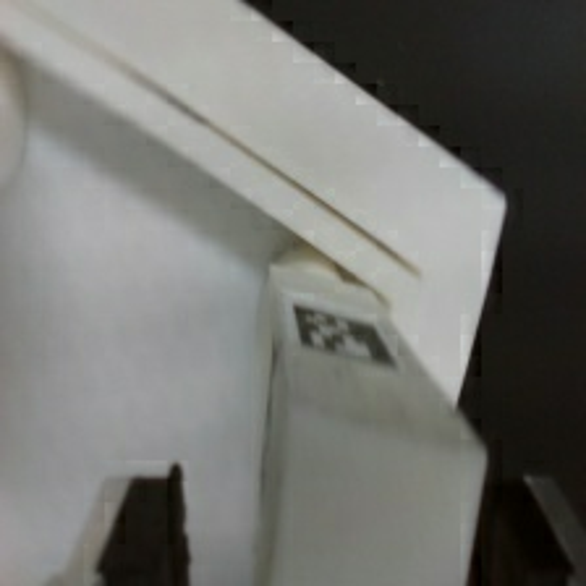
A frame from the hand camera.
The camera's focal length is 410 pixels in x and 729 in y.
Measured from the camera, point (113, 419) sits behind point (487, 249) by 22 millimeters.
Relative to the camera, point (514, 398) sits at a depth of 165 millimeters.
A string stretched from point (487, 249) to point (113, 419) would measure 131 millimeters.
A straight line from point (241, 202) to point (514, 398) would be 115 millimeters long.
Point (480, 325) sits 160 millimeters from the camera.
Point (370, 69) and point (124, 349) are 103 millimeters apart.
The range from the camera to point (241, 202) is 144 millimeters.
